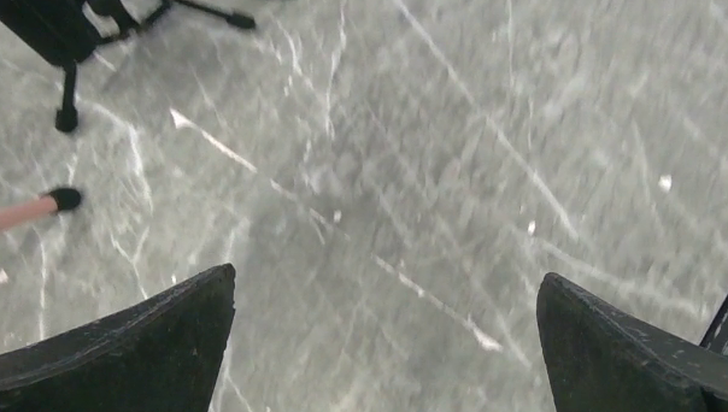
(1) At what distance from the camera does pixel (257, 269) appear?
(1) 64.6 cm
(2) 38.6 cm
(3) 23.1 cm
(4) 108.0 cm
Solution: (2) 38.6 cm
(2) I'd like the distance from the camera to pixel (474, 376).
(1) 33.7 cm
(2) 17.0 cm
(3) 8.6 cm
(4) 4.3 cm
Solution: (1) 33.7 cm
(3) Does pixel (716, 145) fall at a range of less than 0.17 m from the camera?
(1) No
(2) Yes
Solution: (1) No
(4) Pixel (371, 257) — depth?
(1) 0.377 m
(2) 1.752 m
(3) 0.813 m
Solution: (1) 0.377 m
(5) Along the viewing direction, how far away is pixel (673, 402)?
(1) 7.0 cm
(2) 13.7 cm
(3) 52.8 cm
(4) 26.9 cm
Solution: (1) 7.0 cm
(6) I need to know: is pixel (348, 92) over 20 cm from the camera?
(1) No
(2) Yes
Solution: (2) Yes
